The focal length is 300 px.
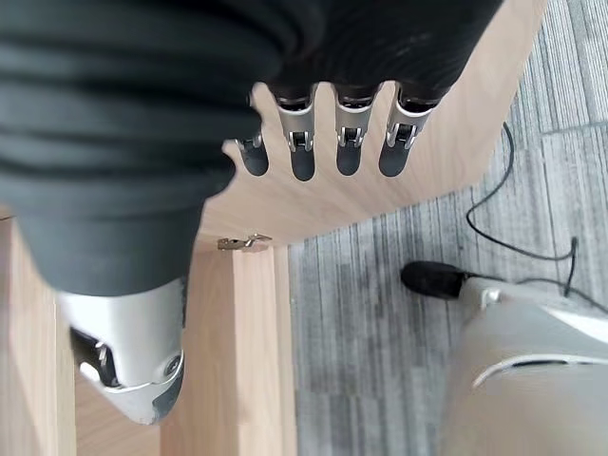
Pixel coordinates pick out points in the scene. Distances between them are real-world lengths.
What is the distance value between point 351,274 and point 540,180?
372mm

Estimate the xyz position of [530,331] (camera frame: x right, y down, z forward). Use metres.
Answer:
(0.185, 0.067, 0.229)

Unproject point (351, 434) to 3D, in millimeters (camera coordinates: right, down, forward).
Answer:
(131, 399, 628)

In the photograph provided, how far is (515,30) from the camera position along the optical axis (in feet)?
0.602

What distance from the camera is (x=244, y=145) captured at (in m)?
0.133

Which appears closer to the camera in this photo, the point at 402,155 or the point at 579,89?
the point at 402,155

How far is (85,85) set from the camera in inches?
1.73

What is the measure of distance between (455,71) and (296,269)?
639 millimetres

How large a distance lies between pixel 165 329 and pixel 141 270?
0.018 metres

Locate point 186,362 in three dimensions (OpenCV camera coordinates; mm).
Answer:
(-250, 295, 745)

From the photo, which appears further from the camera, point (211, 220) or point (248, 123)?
point (211, 220)

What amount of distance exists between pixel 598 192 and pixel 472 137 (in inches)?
13.06

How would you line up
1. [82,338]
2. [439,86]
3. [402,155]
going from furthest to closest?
1. [402,155]
2. [439,86]
3. [82,338]

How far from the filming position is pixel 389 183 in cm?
44.1

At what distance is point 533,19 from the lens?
176 mm

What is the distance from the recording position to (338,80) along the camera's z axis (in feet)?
0.254

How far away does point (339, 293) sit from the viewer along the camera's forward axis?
0.658 meters

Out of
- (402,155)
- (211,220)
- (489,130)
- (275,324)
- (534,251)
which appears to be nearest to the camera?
(402,155)

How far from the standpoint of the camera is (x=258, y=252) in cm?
68.1

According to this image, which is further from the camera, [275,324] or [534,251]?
[275,324]

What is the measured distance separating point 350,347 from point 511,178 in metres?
0.443

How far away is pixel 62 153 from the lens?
4.7 cm

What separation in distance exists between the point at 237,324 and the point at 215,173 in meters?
0.669
